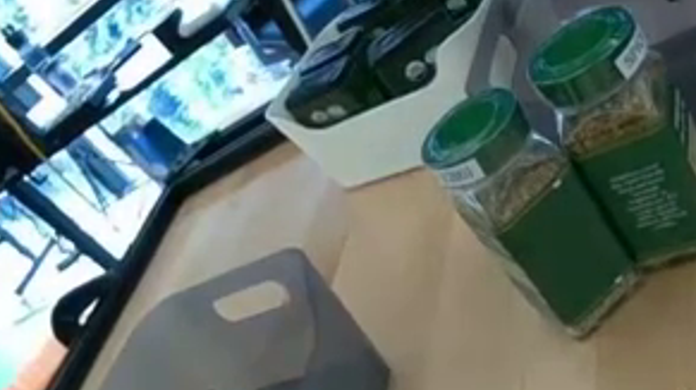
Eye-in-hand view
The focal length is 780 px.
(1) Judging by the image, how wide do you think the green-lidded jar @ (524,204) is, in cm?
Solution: The estimated width of the green-lidded jar @ (524,204) is 4.4 cm.
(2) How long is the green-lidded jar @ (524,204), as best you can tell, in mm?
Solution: The longest visible dimension of the green-lidded jar @ (524,204) is 109 mm.
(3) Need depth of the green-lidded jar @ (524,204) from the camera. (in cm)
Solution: The estimated depth of the green-lidded jar @ (524,204) from the camera is 30.3 cm.
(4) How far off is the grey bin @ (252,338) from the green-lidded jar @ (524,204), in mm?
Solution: The real-world distance between the green-lidded jar @ (524,204) and the grey bin @ (252,338) is approximately 201 mm.
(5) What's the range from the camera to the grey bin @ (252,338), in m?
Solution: Seen from the camera, the grey bin @ (252,338) lies at a depth of 0.442 m.
